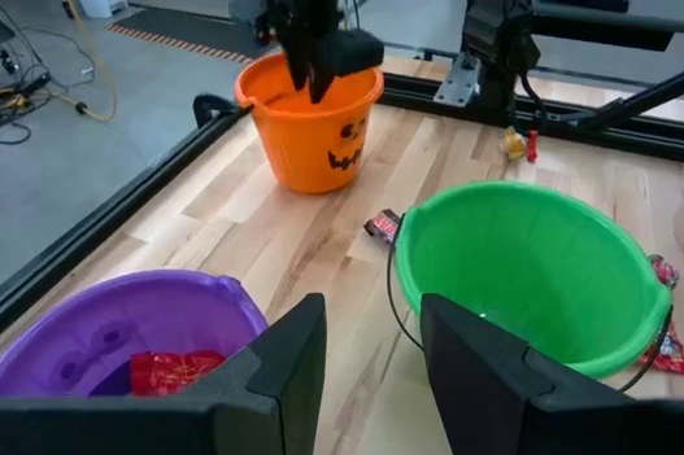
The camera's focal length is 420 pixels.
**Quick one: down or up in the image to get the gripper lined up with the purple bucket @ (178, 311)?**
down

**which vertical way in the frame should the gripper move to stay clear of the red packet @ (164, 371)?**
up

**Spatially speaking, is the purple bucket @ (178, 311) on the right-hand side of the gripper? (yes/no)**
no

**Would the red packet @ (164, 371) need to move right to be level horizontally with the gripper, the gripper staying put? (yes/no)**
yes

